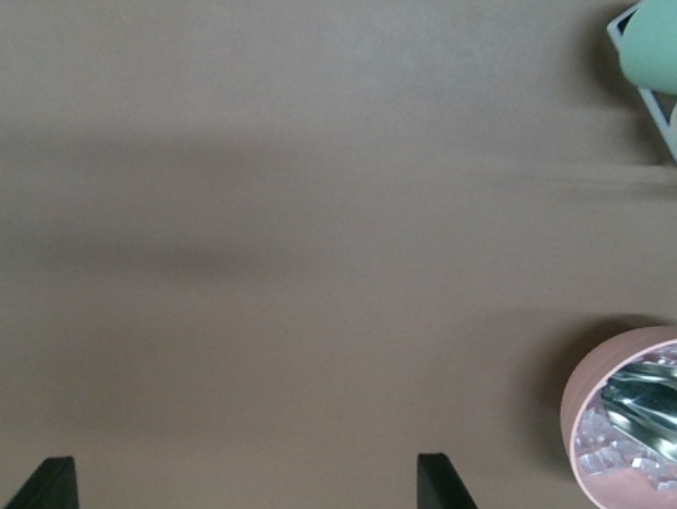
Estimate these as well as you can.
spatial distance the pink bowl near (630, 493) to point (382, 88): 46.2 cm.
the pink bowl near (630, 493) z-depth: 59.2 cm.
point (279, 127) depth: 53.3 cm.
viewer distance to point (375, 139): 54.1 cm.
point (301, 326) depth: 58.9 cm.
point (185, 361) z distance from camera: 59.4 cm.
